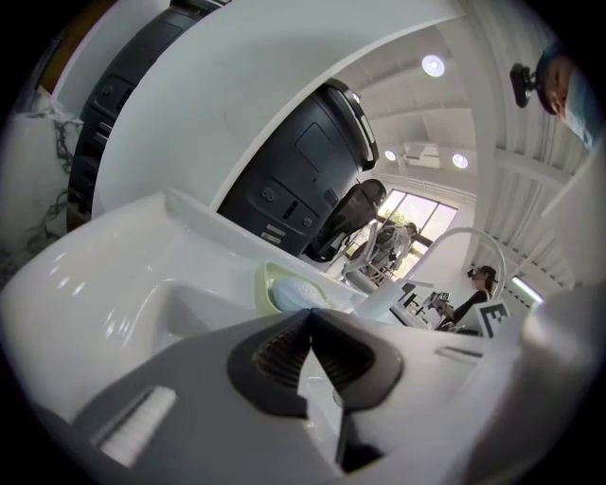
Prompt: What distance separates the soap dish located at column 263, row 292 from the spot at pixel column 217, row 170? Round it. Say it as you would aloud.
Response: Seventeen centimetres.

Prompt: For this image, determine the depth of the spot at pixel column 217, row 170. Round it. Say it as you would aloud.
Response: Sixteen centimetres.

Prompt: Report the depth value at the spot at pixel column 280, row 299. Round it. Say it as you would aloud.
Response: Fifteen centimetres.

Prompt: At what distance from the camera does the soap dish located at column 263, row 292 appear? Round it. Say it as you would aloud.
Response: Fourteen centimetres.

